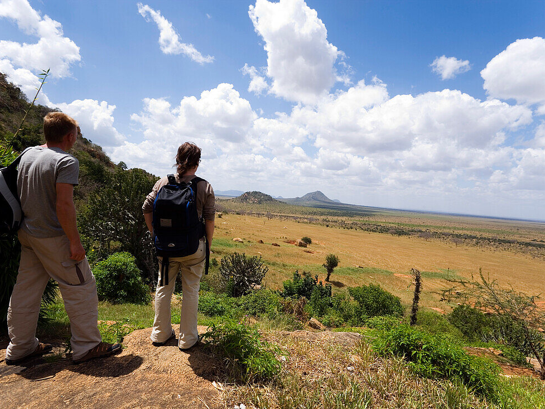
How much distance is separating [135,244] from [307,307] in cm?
907

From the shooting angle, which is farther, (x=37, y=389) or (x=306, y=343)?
(x=306, y=343)

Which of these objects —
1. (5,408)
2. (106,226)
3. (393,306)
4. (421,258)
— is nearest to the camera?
(5,408)

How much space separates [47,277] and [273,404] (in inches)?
103

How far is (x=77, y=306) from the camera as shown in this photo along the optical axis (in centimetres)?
244

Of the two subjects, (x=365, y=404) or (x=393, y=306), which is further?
(x=393, y=306)

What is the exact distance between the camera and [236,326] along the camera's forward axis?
2814mm

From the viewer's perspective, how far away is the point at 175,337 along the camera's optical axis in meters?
3.08

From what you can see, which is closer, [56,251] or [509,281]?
[56,251]

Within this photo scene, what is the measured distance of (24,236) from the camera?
2.33 meters

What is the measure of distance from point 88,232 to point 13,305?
11.8 meters

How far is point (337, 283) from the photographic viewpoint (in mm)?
23621

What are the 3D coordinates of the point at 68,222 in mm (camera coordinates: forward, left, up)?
(2276, 1928, -173)

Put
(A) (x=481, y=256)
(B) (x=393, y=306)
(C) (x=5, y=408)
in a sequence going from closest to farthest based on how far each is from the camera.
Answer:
(C) (x=5, y=408) < (B) (x=393, y=306) < (A) (x=481, y=256)

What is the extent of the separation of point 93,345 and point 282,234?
52547mm

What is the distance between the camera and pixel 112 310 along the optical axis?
21.2 ft

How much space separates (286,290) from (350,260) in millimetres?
22782

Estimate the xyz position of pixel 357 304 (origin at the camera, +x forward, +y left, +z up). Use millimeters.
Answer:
(14808, -5143, -6092)

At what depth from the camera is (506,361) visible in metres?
5.76

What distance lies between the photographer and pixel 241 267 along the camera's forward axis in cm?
1364

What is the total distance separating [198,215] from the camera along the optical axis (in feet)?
8.87

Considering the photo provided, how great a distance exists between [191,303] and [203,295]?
898cm

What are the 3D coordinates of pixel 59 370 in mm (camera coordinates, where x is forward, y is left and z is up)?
(2326, 2060, -1614)
